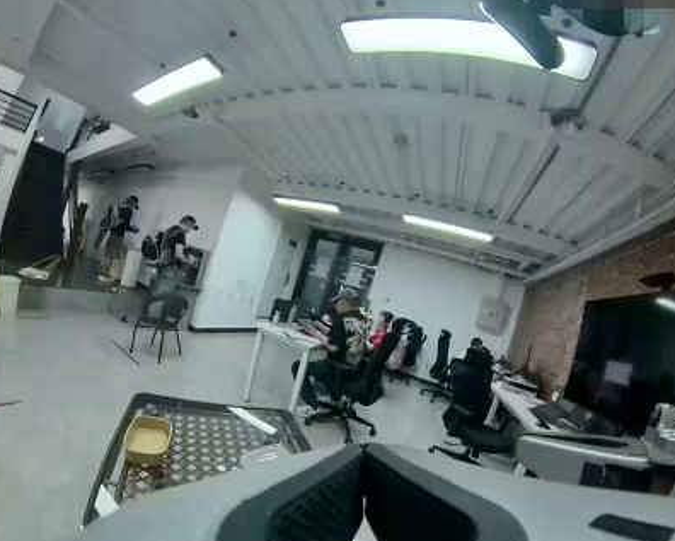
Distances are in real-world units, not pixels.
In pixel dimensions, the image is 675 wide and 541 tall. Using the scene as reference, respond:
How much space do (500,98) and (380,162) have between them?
5.436 feet

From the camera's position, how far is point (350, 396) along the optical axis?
6.584 feet

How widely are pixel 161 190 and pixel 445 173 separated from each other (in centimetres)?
508.5

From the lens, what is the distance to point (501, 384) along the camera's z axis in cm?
238.0

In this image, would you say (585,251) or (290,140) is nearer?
(585,251)

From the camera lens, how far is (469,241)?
4.052 meters

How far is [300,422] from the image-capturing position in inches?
80.17

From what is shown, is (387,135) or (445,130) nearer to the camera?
(445,130)

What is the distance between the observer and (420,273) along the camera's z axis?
15.659 ft

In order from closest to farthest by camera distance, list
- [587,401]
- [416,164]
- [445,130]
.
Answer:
[587,401], [445,130], [416,164]

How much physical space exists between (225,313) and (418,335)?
3410 millimetres

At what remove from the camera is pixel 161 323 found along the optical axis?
2.490 metres

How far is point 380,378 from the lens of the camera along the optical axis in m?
2.077

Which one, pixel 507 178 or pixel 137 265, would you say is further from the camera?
pixel 137 265

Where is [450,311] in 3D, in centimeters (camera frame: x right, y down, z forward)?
(210.7, 71.9, 445.2)

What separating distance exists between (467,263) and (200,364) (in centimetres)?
463.7

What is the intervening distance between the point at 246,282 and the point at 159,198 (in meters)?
2.480

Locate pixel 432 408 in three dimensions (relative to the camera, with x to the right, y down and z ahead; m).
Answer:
(1.375, 1.988, 3.220)

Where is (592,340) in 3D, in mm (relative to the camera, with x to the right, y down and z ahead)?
(1662, 385, 1180)

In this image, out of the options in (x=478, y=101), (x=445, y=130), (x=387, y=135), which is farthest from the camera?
(x=387, y=135)

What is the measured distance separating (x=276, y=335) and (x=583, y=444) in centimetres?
213.9

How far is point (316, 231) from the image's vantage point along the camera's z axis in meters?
5.466

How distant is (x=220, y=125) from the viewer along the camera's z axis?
271.3 cm
